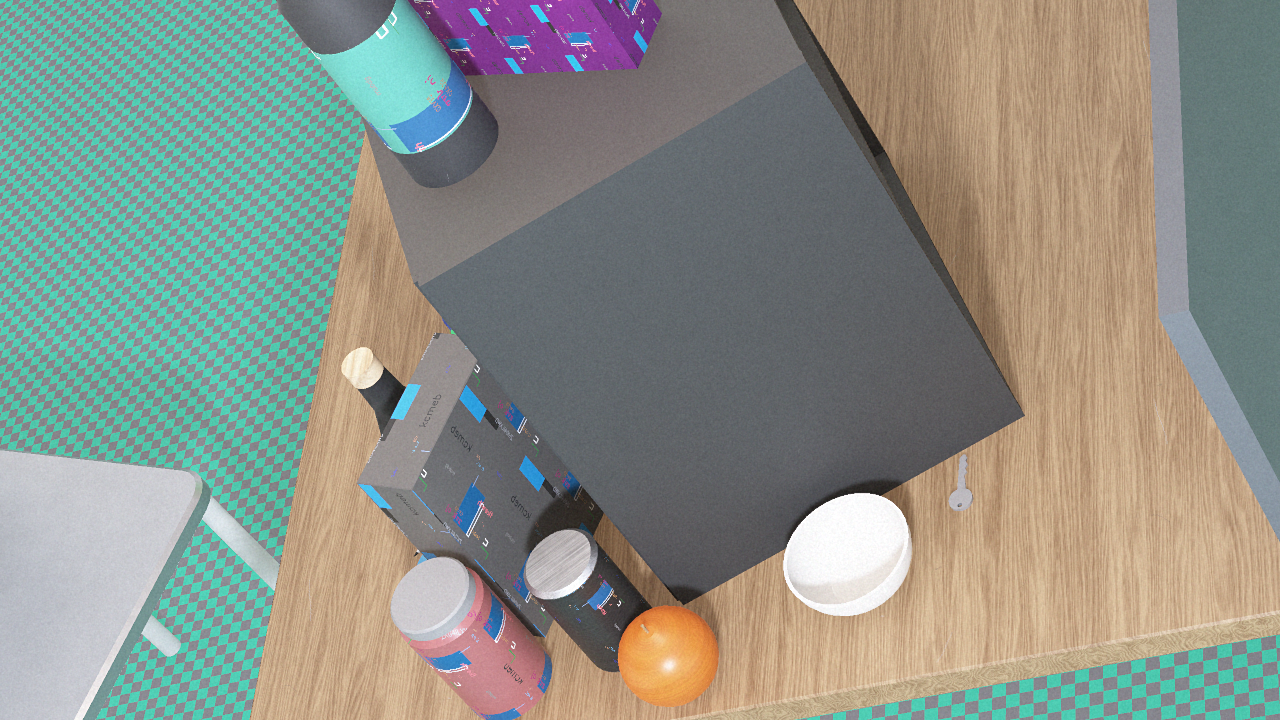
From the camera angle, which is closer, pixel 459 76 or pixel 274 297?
pixel 459 76

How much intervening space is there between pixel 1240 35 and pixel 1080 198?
289 mm

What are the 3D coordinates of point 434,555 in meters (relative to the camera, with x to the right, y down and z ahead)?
(-0.167, 0.159, 2.325)

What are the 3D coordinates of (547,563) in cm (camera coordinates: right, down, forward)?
(-7.3, 16.1, 226.0)

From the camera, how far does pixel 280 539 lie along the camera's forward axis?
13.087 feet

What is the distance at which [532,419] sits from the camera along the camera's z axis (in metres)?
2.15

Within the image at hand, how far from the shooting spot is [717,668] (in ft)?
7.41

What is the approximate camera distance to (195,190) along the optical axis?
179.76 inches

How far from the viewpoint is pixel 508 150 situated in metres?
2.08

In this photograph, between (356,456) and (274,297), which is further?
(274,297)

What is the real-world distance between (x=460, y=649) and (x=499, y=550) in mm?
99

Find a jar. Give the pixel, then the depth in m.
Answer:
[471,639], 2.262 m

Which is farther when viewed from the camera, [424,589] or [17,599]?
[17,599]

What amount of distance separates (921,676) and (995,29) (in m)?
0.67

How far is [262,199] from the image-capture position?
4472mm

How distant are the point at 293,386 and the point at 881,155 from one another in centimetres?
181.3

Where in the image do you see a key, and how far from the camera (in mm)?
(961, 491), 2269 mm

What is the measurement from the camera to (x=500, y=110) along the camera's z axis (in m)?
2.11

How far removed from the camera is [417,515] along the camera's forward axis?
2267 millimetres
